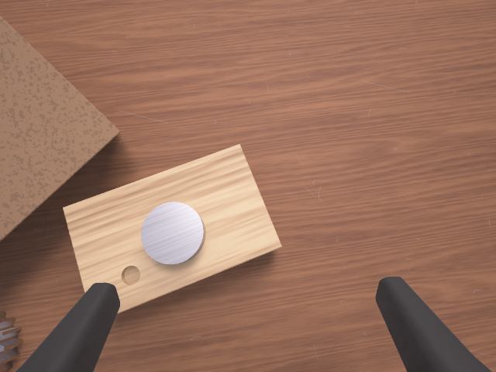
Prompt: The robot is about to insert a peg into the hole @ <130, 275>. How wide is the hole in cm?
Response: 0.9

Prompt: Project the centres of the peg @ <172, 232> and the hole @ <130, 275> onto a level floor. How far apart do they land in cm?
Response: 2.8

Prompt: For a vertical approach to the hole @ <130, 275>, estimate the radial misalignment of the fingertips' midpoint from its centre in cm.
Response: 5.4

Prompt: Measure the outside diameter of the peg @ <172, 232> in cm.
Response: 2.9

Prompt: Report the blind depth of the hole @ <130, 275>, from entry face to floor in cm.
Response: 0.4

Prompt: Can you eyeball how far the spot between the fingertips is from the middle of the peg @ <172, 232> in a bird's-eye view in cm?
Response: 4.0

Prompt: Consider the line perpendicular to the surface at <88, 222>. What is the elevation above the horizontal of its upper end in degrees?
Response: 90

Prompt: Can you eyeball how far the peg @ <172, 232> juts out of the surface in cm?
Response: 1.0

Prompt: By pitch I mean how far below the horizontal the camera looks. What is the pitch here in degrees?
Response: 76

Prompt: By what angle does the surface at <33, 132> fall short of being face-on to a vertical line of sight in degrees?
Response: 31

